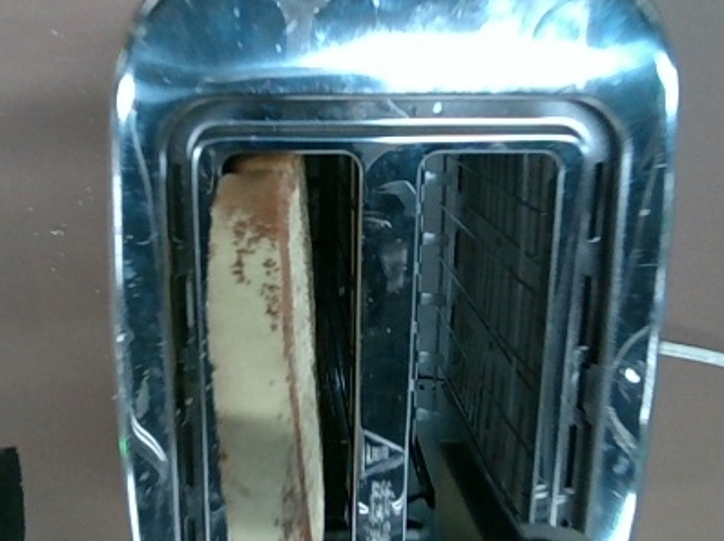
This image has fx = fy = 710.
The toaster is the target. Which way does the slice have to move in the image to reach it, right or left? Answer: Right
In this photo, which way must the toaster travel vertically to reach the slice: up or down? Answer: Down
